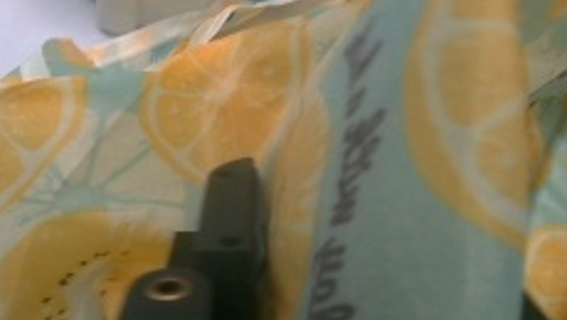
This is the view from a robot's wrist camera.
The spot at pixel (48, 18) lies at roughly 20.2cm from the camera.
Of the spot at pixel (77, 230) and the spot at pixel (314, 304), the more remote from the camera is the spot at pixel (77, 230).
Along the camera's viewing axis, the spot at pixel (215, 272) is 8.2cm out.
From where the picture was taken, the spot at pixel (89, 1) is about 21.3cm away.
The depth of the spot at pixel (168, 156) is 12.8cm.
The vector from the spot at pixel (48, 18) to the spot at pixel (314, 304) has a length of 18.1cm.
